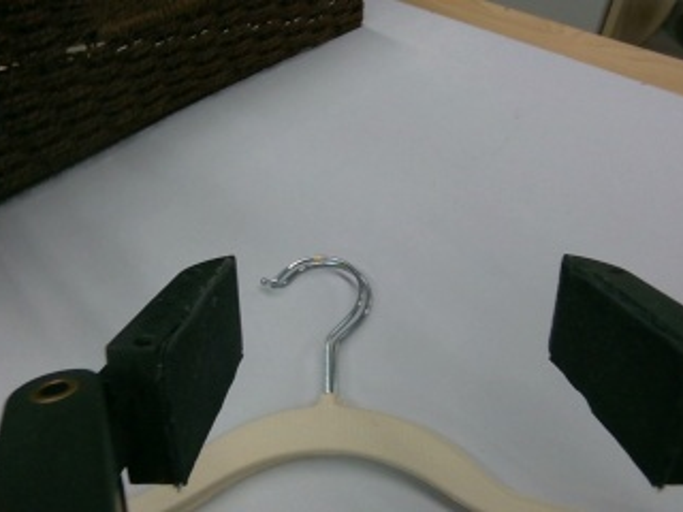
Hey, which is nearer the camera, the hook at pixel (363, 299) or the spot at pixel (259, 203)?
hook at pixel (363, 299)
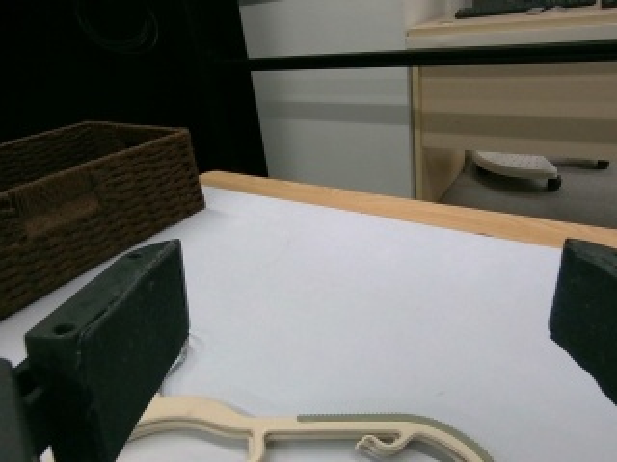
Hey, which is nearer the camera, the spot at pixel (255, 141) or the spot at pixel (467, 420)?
spot at pixel (467, 420)
